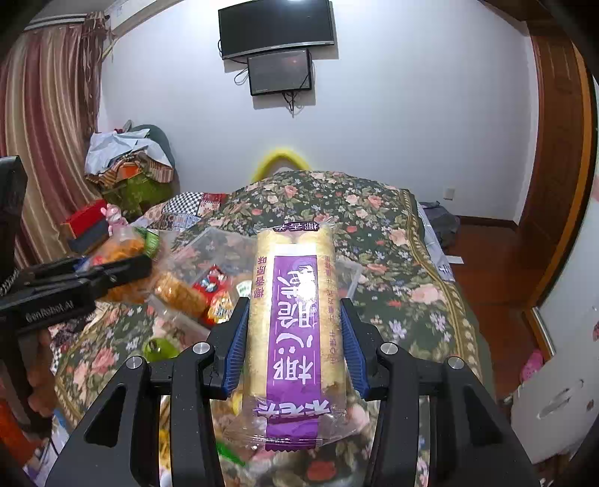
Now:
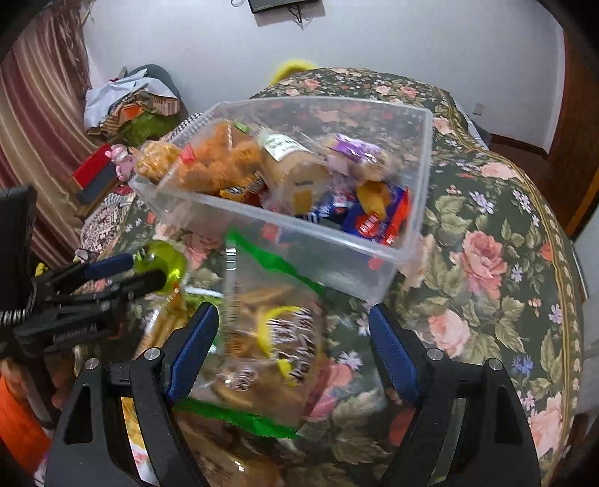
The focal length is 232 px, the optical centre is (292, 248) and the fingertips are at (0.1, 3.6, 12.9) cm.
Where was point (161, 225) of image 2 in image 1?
[159, 319]
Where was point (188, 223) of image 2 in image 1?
[181, 324]
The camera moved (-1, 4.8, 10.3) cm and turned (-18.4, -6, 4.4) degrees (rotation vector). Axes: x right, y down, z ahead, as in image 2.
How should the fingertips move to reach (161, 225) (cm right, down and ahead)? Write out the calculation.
Same point in image 1: (159, 319)
Lens distortion: too large to triangulate
Depth by eye: about 25.6 cm
Right of the camera: about -16.4 cm
Down from the camera: about -2.9 cm
From the fingertips = (right, down, depth) - fingertips = (-16.4, -2.9, 25.6) - (0.1, 3.6, 12.9) = (-16.5, -6.5, 12.7) cm
Between the fingers? no
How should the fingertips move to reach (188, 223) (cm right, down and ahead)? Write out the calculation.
Same point in image 1: (181, 324)
Lens distortion: too large to triangulate
Depth by eye: about 20.6 cm
Right of the camera: about -10.0 cm
Down from the camera: about -2.4 cm
From the fingertips = (right, down, depth) - fingertips = (-10.0, -2.4, 20.6) - (0.1, 3.6, 12.9) = (-10.1, -6.0, 7.7) cm
Between the fingers? no
